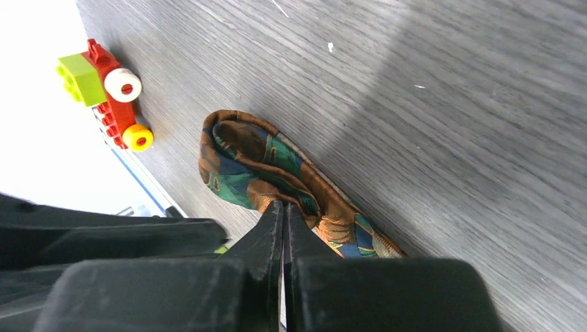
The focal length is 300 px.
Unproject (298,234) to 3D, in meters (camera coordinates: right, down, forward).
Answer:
(0.003, 0.021, 0.097)

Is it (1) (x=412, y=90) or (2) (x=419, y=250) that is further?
(2) (x=419, y=250)

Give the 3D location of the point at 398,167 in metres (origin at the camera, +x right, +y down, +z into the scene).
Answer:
(0.042, -0.001, 0.116)

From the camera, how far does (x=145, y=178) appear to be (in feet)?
1.417

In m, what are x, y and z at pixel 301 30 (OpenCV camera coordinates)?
(0.005, -0.055, 0.117)

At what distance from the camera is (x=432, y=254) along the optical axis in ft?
0.411

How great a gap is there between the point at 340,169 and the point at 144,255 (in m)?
0.095

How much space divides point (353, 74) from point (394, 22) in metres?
0.023

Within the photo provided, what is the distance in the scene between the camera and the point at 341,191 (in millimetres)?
146

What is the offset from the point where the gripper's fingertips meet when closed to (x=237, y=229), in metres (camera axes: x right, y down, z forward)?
(-0.044, 0.037, 0.123)

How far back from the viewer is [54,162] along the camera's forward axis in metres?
0.462

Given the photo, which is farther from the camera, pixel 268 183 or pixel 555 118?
pixel 268 183

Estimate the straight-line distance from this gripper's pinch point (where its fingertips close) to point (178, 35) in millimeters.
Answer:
125

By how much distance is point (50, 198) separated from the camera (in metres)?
0.498

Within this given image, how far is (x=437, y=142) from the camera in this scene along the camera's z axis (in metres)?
0.100

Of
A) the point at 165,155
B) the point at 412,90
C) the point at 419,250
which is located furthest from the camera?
the point at 165,155

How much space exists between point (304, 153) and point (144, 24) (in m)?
0.155

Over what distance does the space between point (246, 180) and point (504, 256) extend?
10.9 cm

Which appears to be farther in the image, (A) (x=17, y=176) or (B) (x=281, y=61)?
(A) (x=17, y=176)

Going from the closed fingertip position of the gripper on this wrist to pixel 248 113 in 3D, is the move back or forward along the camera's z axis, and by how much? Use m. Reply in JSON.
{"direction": "forward", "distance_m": 0.021}

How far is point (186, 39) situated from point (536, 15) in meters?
0.168

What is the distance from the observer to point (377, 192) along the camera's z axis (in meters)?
0.130

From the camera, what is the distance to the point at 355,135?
0.123 meters

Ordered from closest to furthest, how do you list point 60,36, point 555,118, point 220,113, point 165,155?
point 555,118
point 220,113
point 165,155
point 60,36

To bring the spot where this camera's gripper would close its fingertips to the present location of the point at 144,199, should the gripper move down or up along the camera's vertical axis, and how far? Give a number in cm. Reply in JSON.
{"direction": "down", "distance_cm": 3.0}

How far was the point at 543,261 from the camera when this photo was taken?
94 mm

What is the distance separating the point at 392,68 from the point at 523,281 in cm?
8.6
